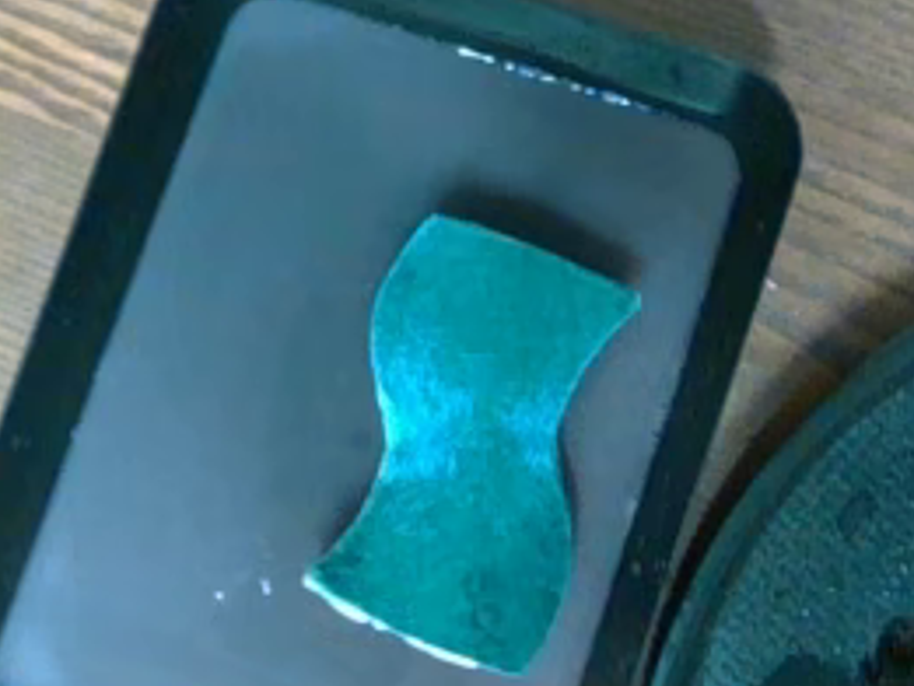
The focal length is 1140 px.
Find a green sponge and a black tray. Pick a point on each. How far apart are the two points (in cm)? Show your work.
Green sponge: at (499, 320), depth ≈ 32.0 cm
Black tray: at (365, 96), depth ≈ 36.1 cm
Difference across the image ≈ 8.0 cm
Depth difference = 36.1 - 32.0 = 4.1 cm
Distance = sqrt(difference across the image^2 + depth difference^2) = sqrt(8.0^2 + 4.1^2) = 9.0 cm
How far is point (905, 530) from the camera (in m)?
0.33
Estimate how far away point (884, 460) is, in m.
0.34
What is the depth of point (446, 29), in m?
0.36
